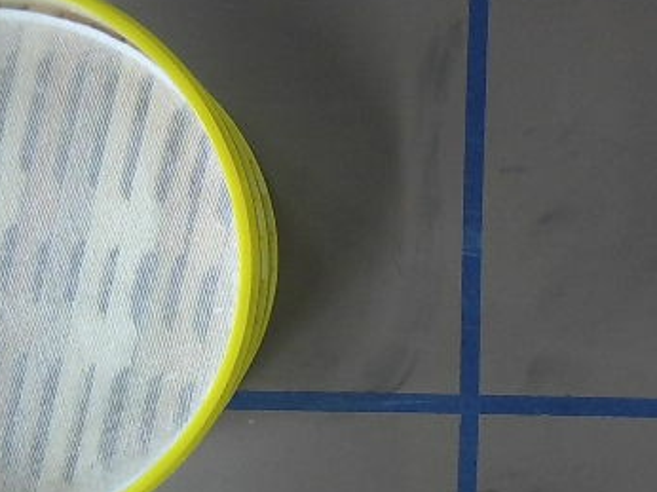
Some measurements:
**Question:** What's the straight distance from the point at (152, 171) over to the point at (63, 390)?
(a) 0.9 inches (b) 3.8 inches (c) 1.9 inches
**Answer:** b

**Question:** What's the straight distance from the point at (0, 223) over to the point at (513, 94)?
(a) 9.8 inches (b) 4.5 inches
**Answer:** a

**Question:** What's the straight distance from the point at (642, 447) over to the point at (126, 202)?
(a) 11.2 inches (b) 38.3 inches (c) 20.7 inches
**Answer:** a

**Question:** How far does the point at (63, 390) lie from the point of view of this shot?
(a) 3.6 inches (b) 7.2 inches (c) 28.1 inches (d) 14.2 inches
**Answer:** d

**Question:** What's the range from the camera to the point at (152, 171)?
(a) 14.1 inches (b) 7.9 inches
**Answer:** a

